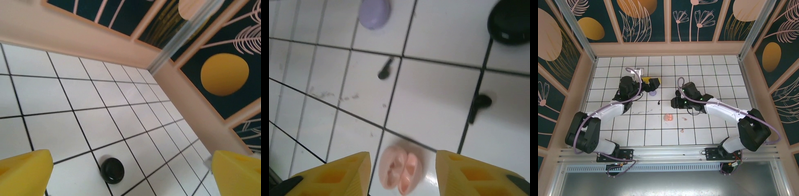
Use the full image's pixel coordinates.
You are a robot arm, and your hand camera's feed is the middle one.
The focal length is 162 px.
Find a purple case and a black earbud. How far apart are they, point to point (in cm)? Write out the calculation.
Purple case: at (375, 14), depth ≈ 22.0 cm
Black earbud: at (385, 69), depth ≈ 22.3 cm
Offset across the image ≈ 7.7 cm
Depth offset = 22.3 − 22.0 = 0.3 cm
Distance = √(offset across the image² + depth offset²) = √(7.7² + 0.3²) = 7.7 cm
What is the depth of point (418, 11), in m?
0.206
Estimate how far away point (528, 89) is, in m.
0.145
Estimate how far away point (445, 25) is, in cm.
18.7
